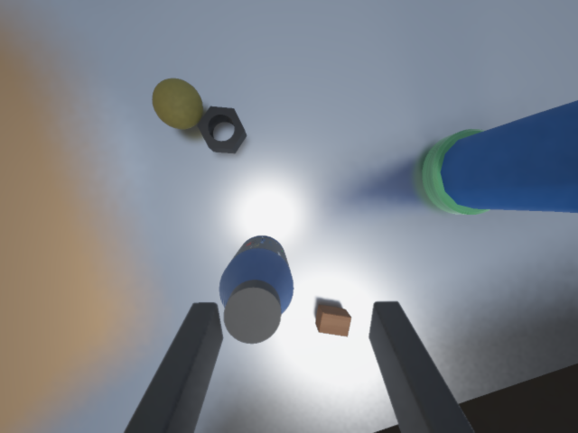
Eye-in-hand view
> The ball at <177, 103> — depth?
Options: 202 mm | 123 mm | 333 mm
202 mm
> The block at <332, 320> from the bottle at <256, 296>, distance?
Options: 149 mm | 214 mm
149 mm
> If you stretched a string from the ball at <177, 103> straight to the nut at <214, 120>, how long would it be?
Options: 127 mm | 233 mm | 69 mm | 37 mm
37 mm
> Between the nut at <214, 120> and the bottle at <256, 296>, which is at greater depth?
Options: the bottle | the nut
the nut
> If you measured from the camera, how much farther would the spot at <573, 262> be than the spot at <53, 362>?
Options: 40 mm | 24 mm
40 mm
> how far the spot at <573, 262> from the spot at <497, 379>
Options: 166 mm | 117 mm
166 mm
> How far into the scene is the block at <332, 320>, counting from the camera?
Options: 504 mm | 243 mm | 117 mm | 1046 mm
243 mm
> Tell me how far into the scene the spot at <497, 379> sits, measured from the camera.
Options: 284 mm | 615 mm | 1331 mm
284 mm
